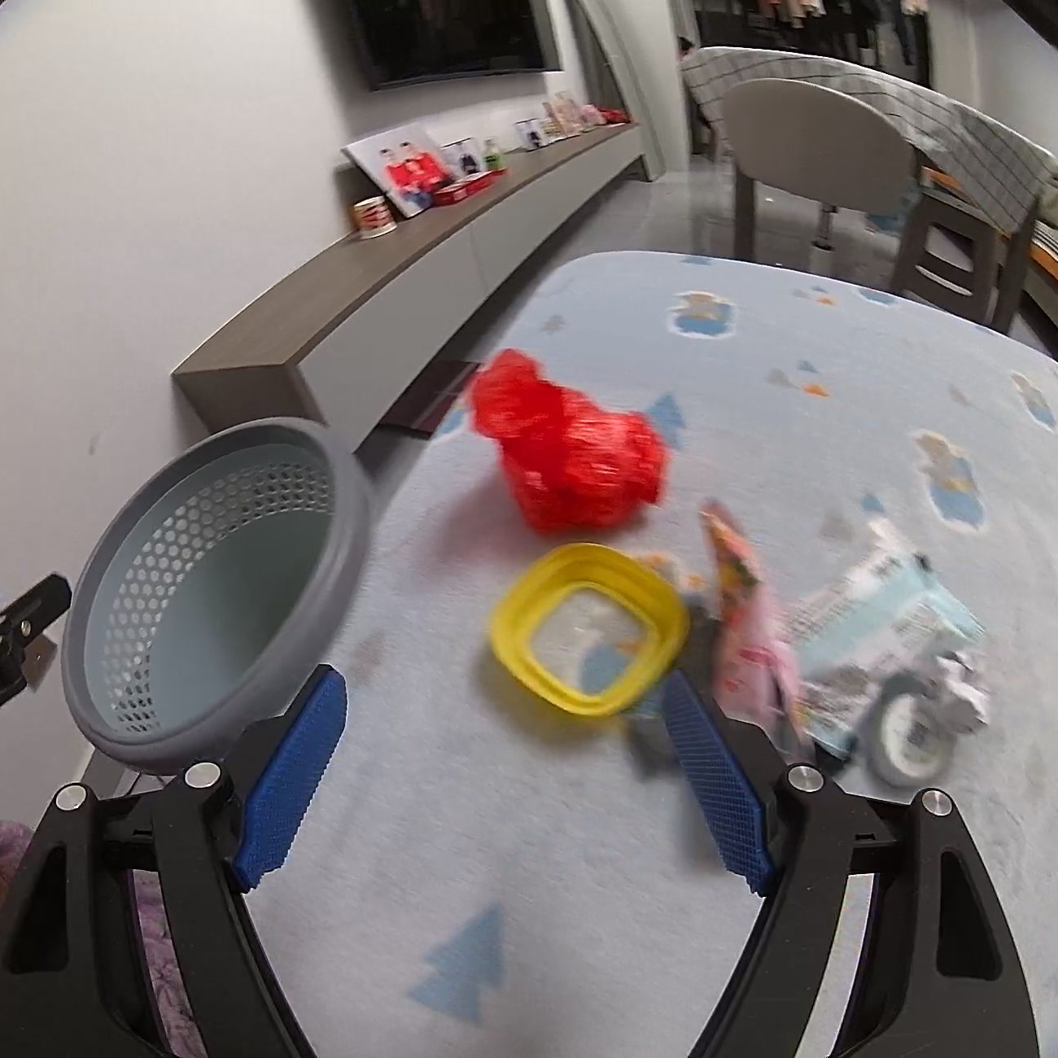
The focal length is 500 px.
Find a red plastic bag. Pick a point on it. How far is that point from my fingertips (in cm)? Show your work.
Where the fingertips would meet: pixel (509, 693), depth ≈ 12.9 cm
Red plastic bag: pixel (581, 465), depth ≈ 21.8 cm
Forward = object depth - fingertip depth = 21.8 - 12.9 = 8.9 cm
Right of the fingertips ≈ 3.3 cm
Down from the fingertips ≈ -7.7 cm
Total distance = sqrt(forward^2 + right^2 + down^2) = sqrt(8.9^2 + 3.3^2 + (-7.7)^2) = 12.2 cm
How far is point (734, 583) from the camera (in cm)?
17.8
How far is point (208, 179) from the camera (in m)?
0.580
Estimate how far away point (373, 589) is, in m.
0.253
